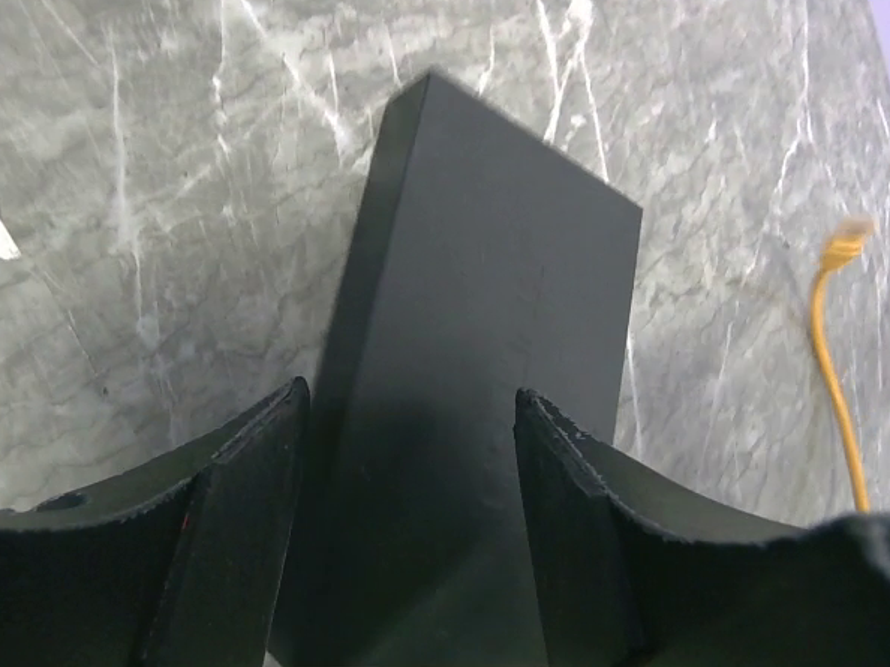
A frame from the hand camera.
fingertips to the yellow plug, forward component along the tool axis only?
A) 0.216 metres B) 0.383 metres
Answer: A
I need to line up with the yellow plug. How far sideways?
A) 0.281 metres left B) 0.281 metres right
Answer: B
